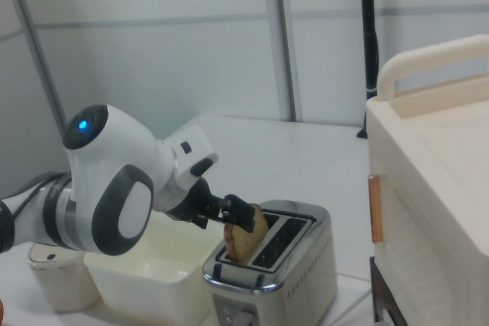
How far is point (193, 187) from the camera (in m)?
0.844
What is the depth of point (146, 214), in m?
0.748
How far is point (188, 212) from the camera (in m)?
0.862
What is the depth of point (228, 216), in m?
0.910
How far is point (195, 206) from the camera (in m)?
0.860
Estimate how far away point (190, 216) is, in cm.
87.2
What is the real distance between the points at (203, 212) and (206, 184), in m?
0.048
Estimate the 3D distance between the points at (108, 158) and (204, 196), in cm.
19.7
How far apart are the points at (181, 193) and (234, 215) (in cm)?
10.1
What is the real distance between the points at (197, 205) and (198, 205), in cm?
0.2
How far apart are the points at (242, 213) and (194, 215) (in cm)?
7.1
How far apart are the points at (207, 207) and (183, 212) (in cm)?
4.4
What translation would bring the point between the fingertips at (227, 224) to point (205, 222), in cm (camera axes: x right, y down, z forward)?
-3.5, -0.4, 2.6
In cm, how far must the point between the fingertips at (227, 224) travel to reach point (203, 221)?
4.4
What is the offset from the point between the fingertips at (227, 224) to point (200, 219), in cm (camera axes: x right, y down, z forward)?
-4.3, -0.8, 1.4
